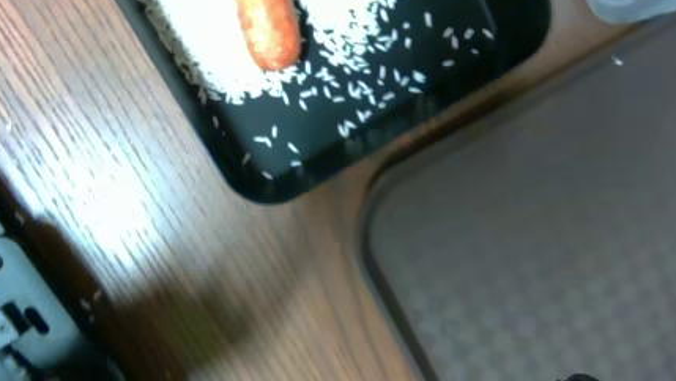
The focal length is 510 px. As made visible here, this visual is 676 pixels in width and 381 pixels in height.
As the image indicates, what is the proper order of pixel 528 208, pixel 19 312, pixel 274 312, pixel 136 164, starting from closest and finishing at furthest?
pixel 19 312
pixel 136 164
pixel 274 312
pixel 528 208

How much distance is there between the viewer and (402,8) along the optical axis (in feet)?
0.95

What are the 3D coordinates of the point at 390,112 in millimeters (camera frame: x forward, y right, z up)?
(291, 29, 43)

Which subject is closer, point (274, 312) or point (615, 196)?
point (274, 312)

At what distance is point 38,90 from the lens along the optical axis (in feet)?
0.84

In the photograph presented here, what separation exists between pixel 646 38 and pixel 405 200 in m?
0.17

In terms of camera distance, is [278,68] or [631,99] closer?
[278,68]

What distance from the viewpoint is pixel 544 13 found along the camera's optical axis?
0.27m

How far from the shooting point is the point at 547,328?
326 millimetres

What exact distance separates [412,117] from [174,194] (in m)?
0.14

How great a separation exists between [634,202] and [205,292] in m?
0.27

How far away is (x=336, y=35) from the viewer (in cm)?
28.2

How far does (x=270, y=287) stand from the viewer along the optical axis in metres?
0.29

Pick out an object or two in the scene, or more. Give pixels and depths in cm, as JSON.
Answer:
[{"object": "rice", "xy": [333, 11], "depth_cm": 28.1}, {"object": "carrot", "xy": [259, 5], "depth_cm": 24.9}]

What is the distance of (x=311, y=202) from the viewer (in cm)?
29.0

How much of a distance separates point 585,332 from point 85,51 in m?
0.34

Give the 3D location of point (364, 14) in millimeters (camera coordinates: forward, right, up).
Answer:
(285, 14, 95)

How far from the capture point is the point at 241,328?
0.29 metres
